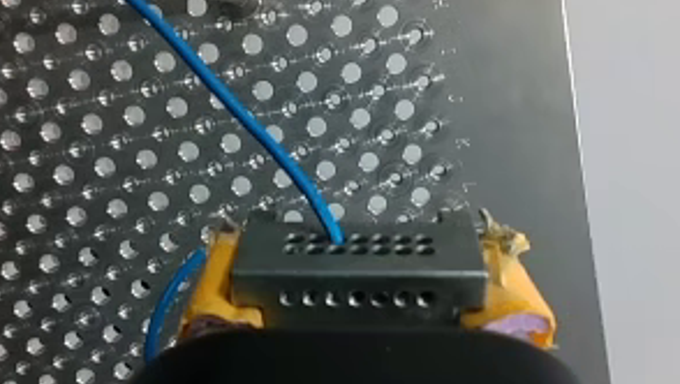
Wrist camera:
Question: distance from camera to the spot at (x=301, y=52)? Reply in plain English.
Answer: Estimated at 30.7 centimeters.

Question: Guess how far the spot at (x=565, y=204) is from the lens. Reply in plain English.
Answer: About 31.1 centimeters from the camera.

Question: So how far away from us is the spot at (x=68, y=93) in this picture? Reply in plain English.
Answer: Roughly 32.0 centimeters from the viewpoint.

Question: Give me the depth of the spot at (x=15, y=338). Reply in plain English.
Answer: Depth: 34.9 centimeters.

Question: does the camera sit more than 20 centimeters from the spot at (x=382, y=91)
Return a boolean.
Answer: true

